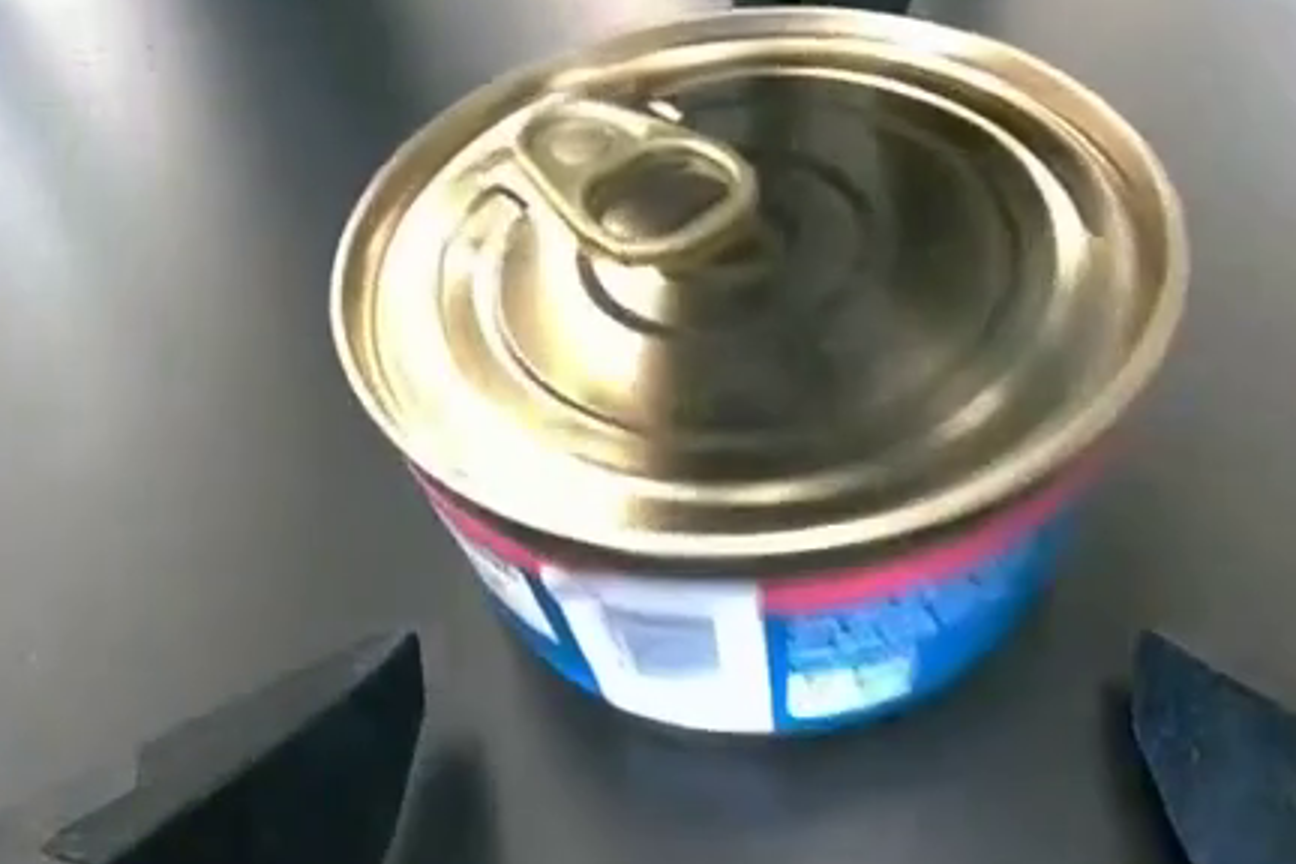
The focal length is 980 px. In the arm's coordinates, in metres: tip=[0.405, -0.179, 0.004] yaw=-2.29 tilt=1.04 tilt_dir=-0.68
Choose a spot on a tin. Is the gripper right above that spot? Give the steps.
Tin: at (760, 280)
Where the gripper would land: (782, 667)
Gap right in the picture ≈ -0.001 m
Gap up in the picture ≈ 0.023 m
Picture right, in the arm's axes = (cos(yaw), sin(yaw)) = (cos(-2.29), sin(-2.29)) = (-0.659, -0.752)
Picture up, in the arm's axes = (-sin(yaw), cos(yaw)) = (0.752, -0.659)
Move = gap right · picture right + gap up · picture up = -0.001 · (-0.659, -0.752) + 0.023 · (0.752, -0.659) = (0.018, -0.014) m
Goal = tip + move = (0.405, -0.179) + (0.018, -0.014) = (0.423, -0.193) m
Length of the move = √(0.018² + (-0.014)²) = 0.023 m
Lined up (within 0.02 m)? 0.023 ≥ 0.02, so no
